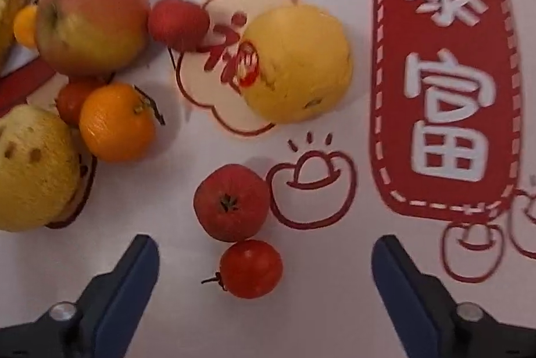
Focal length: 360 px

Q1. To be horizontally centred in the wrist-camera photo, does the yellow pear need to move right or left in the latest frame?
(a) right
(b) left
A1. (a) right

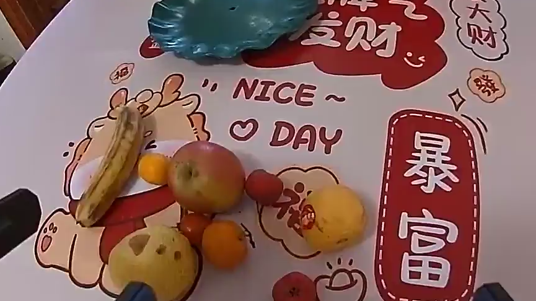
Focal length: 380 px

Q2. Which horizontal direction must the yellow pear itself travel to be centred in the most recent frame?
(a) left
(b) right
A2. (b) right

